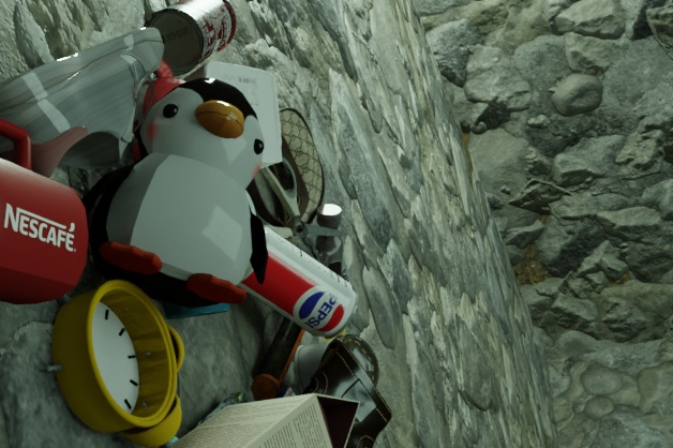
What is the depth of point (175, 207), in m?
0.747
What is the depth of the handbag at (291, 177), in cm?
123.0
